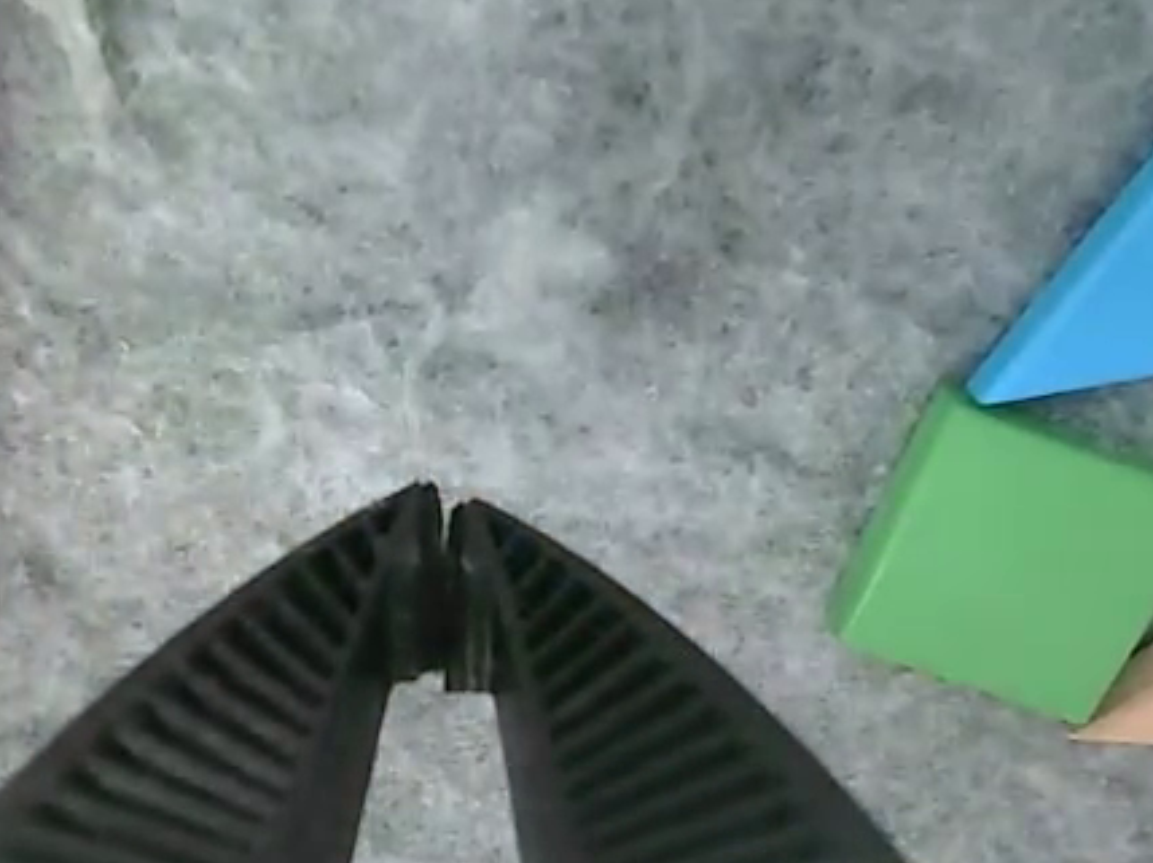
Panning which way, right or left, would carry the green square out of view before it ever reaches the centre?
Left
Would the green square appear on the right or left if this photo were shown unmirrored?
Right
